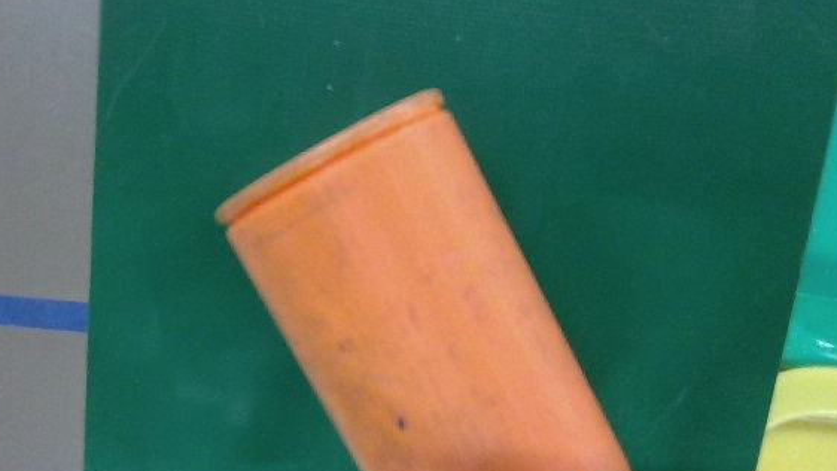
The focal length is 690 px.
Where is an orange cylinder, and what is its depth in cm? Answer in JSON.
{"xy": [376, 248], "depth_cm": 12.1}
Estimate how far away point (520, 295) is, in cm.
12.8
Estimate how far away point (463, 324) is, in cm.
12.4
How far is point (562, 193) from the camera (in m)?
0.143
